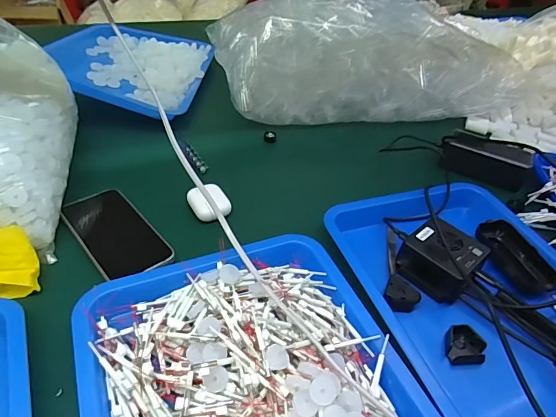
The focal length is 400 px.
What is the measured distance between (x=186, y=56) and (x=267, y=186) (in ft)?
1.359

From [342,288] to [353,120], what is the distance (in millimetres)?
408

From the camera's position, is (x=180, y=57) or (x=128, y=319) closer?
(x=128, y=319)

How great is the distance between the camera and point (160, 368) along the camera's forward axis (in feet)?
1.165

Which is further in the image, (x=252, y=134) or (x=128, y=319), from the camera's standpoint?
(x=252, y=134)

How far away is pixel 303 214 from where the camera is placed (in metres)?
0.546

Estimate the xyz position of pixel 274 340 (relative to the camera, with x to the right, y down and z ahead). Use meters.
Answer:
(-0.003, 0.118, 0.357)

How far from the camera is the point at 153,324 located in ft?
1.233

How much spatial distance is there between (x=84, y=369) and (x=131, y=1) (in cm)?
249.3

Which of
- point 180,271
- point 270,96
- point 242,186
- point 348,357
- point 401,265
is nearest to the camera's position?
point 348,357

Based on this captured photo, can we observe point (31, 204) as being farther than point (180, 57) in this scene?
No

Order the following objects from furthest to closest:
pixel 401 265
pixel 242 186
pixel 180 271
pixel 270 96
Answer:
pixel 270 96 > pixel 242 186 > pixel 401 265 > pixel 180 271

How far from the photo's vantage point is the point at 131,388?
0.330m

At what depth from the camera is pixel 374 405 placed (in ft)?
1.059

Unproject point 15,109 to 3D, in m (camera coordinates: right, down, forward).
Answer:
(-0.301, -0.114, 0.469)

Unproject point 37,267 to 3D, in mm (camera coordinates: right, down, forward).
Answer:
(-252, 62, 427)

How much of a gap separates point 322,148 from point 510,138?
368mm

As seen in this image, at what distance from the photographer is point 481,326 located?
427 millimetres

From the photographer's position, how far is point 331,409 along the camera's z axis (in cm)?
31.3

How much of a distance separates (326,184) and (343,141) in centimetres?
13.2

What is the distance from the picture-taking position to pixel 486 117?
2.576 ft

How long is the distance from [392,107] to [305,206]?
1.006 feet

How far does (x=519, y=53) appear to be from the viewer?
94.4cm
